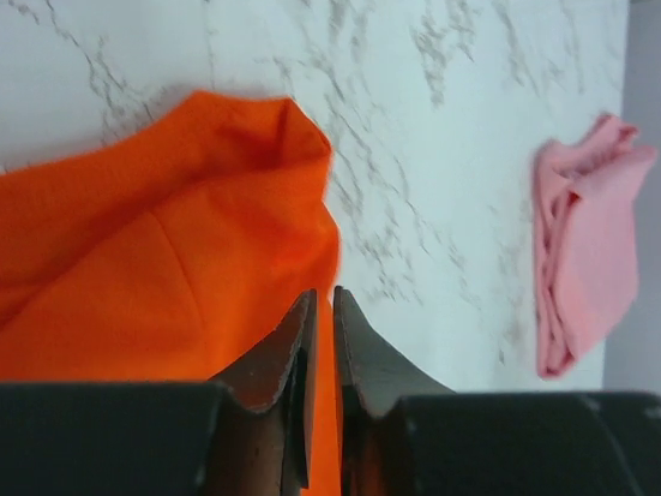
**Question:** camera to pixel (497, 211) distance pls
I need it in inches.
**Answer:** around 13.9 inches

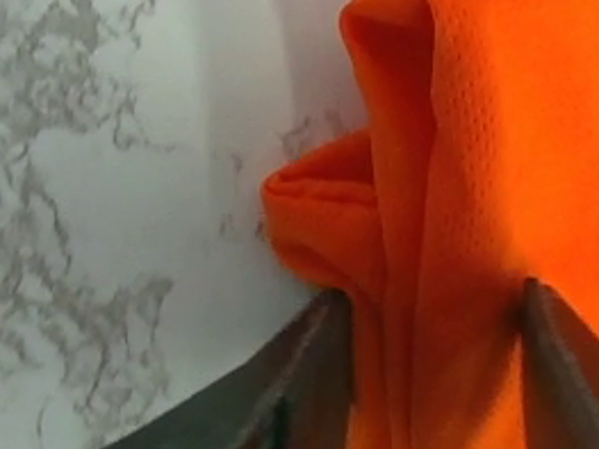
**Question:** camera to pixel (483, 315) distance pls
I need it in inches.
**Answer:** around 5.4 inches

